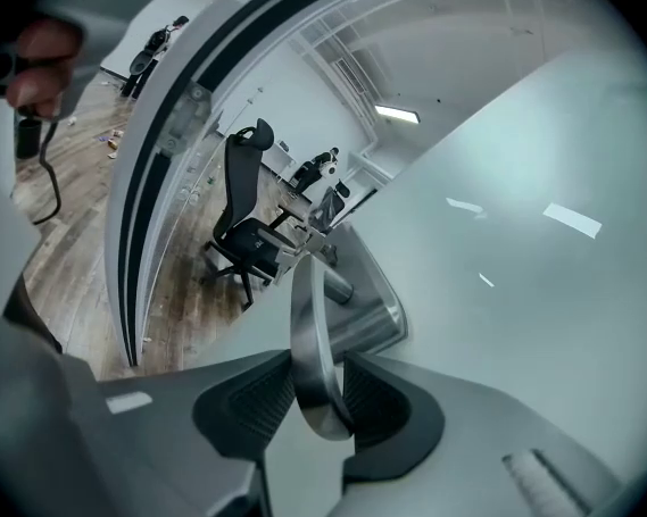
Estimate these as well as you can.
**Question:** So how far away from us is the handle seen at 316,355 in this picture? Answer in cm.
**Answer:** The depth is 8.4 cm.

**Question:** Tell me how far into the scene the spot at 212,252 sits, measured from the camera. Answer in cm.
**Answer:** Roughly 129.3 cm.

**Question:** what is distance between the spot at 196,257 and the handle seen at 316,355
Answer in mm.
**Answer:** Estimated: 1454 mm.

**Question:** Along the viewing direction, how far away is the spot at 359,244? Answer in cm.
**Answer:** 17.0 cm.

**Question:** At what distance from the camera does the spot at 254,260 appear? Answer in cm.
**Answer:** Roughly 109.7 cm.

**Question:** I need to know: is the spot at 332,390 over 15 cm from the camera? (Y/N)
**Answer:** N

